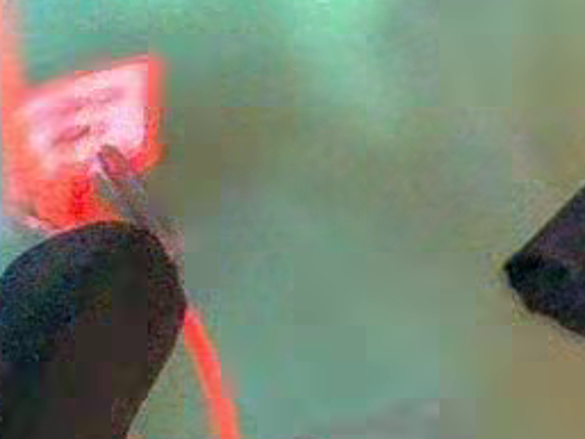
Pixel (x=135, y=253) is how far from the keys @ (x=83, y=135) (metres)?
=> 0.053 metres
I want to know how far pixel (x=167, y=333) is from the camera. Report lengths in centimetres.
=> 10.4 centimetres
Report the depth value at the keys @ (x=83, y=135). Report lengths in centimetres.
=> 14.4 centimetres
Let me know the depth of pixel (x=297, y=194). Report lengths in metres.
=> 0.157 metres
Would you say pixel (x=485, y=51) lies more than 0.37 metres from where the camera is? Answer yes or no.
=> no
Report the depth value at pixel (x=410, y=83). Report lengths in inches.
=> 6.5 inches
